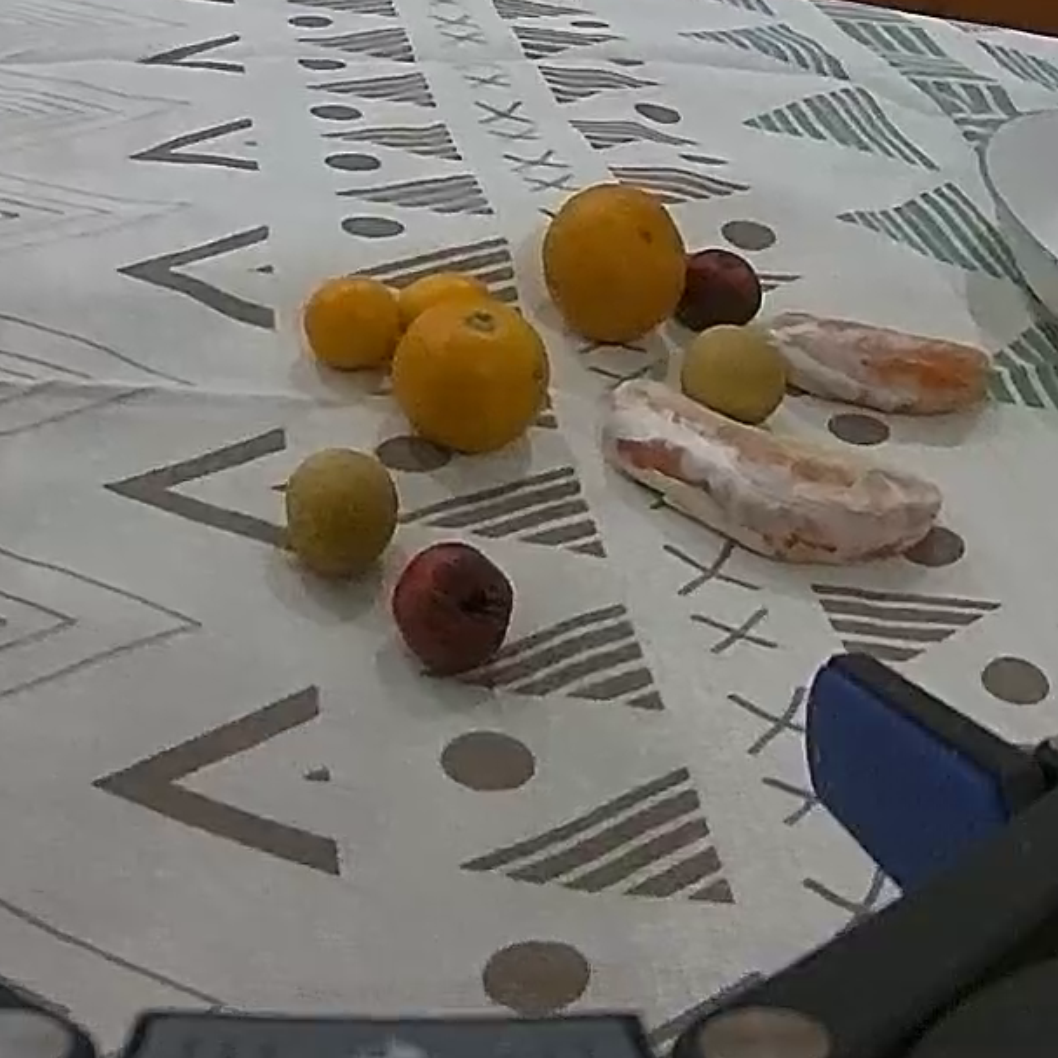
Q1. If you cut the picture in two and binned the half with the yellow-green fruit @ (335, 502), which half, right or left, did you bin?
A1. left

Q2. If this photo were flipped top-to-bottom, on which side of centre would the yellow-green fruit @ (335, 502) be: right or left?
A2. left

